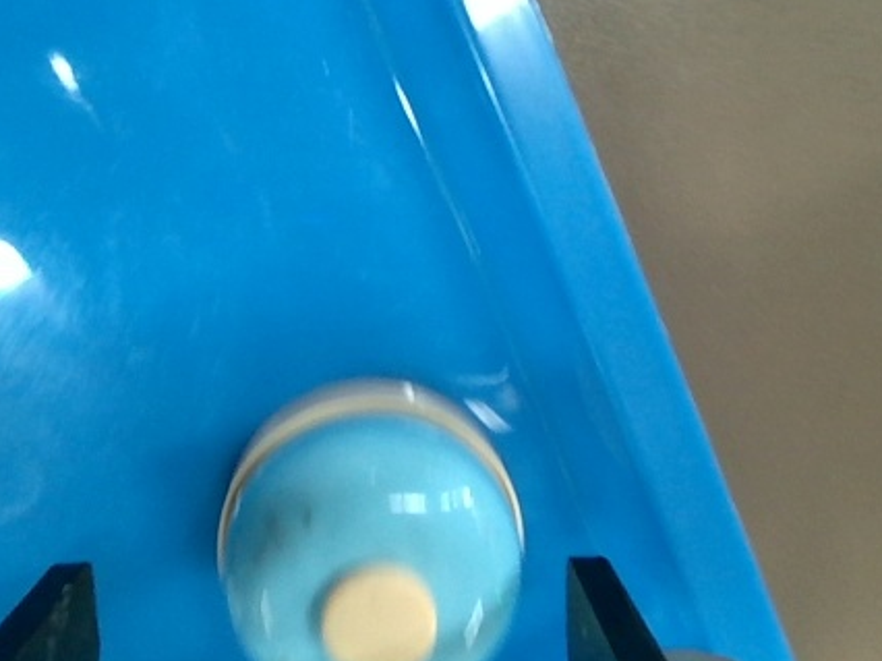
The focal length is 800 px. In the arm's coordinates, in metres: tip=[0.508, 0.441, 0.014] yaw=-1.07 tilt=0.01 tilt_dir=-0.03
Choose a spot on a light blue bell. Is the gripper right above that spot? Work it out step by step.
Light blue bell: pixel (369, 581)
Going straight down, the gripper lands at: (331, 574)
Gap right in the image ≈ 0.008 m
Gap up in the image ≈ 0.008 m
Image right, in the arm's axes = (cos(yaw), sin(yaw)) = (cos(-1.07), sin(-1.07)) = (0.480, -0.877)
Image up, in the arm's axes = (-sin(yaw), cos(yaw)) = (0.877, 0.480)
Move = gap right * image right + gap up * image up = 0.008 * (0.480, -0.877) + 0.008 * (0.877, 0.480) = (0.011, -0.003) m
New position = tip + move = (0.508, 0.441) + (0.011, -0.003) = (0.519, 0.438) m
Distance to move = sqrt(0.011^2 + (-0.003)^2) = 0.011 m
Lined up (within 0.02 m)? 0.011 < 0.02, so yes
